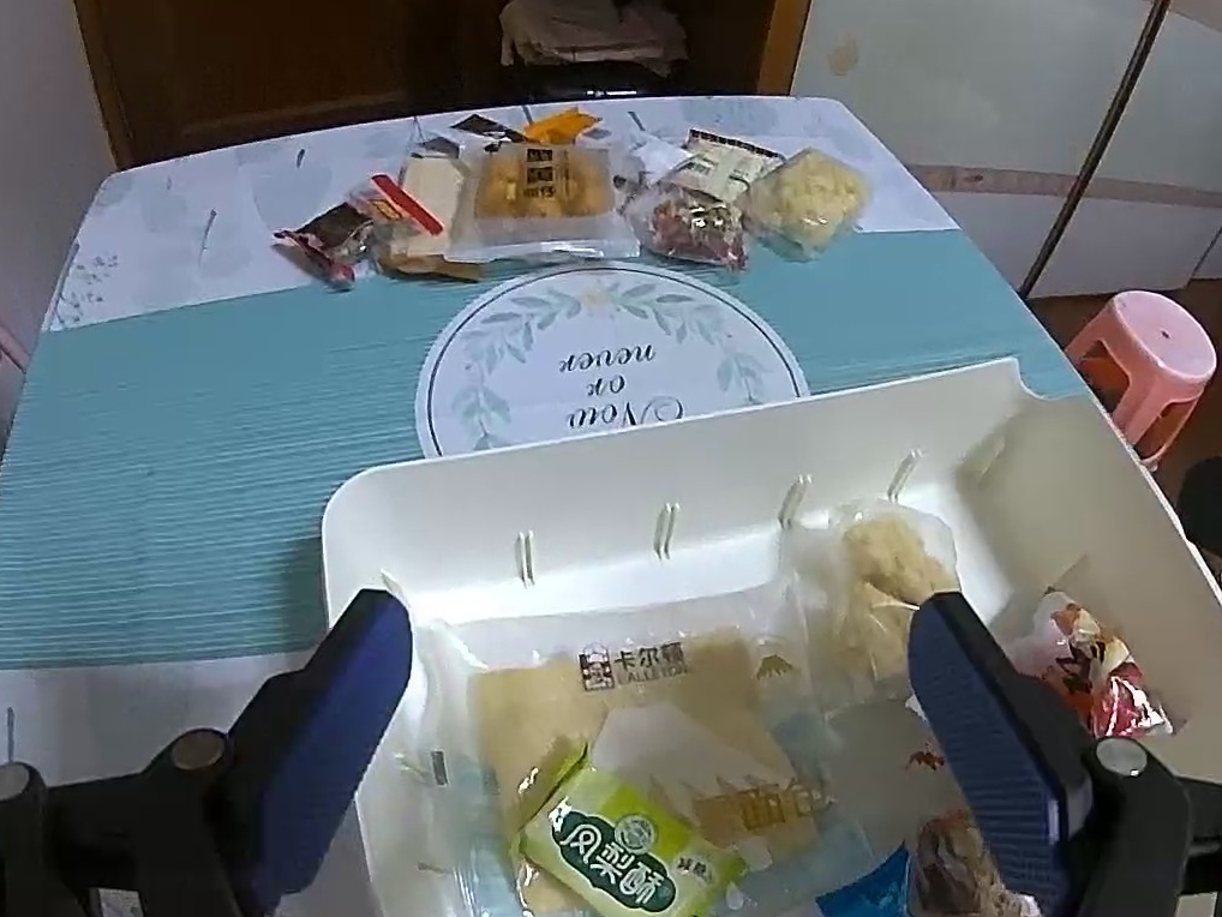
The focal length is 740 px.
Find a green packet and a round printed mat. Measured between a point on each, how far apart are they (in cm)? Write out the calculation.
Green packet: at (627, 858), depth ≈ 20.0 cm
Round printed mat: at (607, 360), depth ≈ 39.2 cm
Offset in the image plane ≈ 16.6 cm
Depth offset = 39.2 - 20.0 = 19.2 cm
Distance = √(offset in the image plane² + depth offset²) = √(16.6² + 19.2²) = 25.4 cm
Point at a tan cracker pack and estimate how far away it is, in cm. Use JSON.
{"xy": [642, 697], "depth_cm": 24.7}
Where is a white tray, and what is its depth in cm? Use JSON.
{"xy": [607, 505], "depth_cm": 28.1}
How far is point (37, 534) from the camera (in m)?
0.275
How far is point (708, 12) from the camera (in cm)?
105.5
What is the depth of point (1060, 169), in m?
1.265
